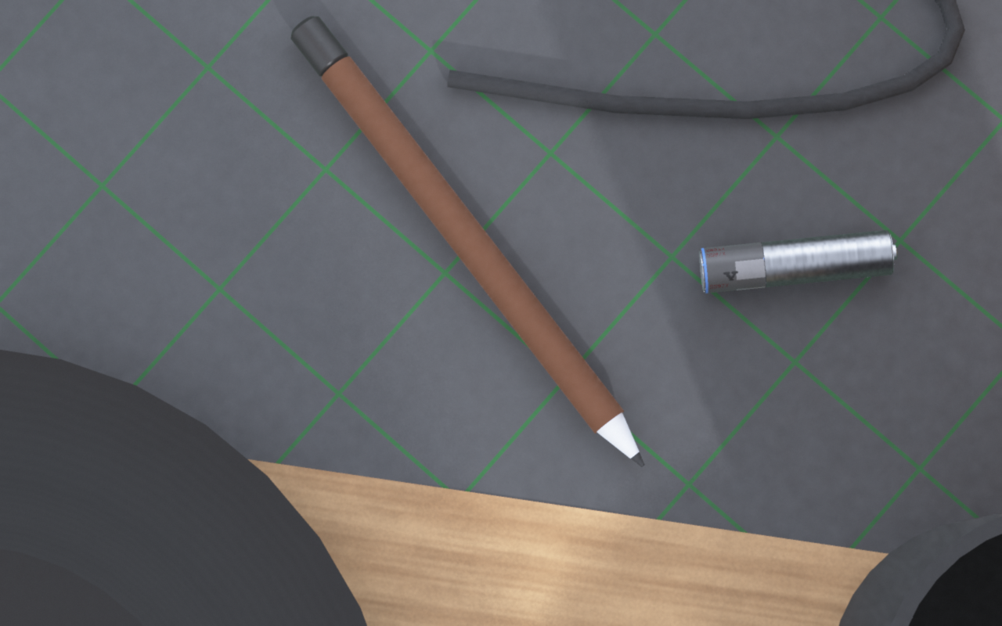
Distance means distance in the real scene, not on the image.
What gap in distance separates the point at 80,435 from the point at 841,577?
17.8cm

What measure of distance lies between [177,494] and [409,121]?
4.08 inches

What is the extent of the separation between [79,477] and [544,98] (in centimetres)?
14.0

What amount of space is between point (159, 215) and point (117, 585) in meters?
0.09

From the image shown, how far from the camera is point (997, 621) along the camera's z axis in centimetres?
55.0

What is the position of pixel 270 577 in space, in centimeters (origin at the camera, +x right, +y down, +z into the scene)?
(-5.2, 6.0, 54.9)

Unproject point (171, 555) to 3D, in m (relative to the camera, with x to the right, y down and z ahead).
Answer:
(-0.076, 0.056, 0.554)

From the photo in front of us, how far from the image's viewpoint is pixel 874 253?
55.5cm

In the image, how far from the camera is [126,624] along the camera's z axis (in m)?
0.56

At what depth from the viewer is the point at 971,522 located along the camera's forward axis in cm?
49.6

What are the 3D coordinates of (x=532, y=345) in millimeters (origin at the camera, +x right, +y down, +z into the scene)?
(7, 8, 559)

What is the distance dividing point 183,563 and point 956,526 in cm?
17.5

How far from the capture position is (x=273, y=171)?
574 millimetres

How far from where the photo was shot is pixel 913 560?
49.4cm

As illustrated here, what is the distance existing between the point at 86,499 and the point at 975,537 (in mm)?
209

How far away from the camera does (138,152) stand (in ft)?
1.89

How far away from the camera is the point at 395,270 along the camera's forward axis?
1.869ft

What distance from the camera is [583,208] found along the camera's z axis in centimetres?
57.0
